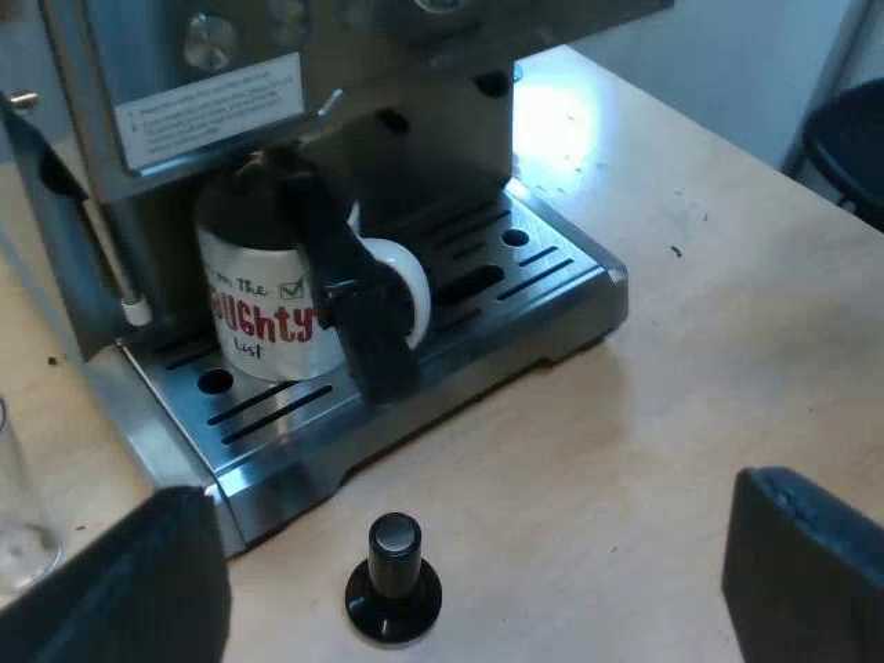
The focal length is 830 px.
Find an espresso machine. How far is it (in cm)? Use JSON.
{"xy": [133, 100], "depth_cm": 27.6}
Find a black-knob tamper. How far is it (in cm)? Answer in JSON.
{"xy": [394, 590], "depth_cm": 40.9}
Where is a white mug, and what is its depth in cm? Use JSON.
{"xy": [271, 337], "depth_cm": 43.4}
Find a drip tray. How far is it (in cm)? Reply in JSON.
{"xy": [529, 290], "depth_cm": 52.8}
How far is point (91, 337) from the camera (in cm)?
46.6
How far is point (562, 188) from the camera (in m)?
0.702
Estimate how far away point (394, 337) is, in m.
0.303
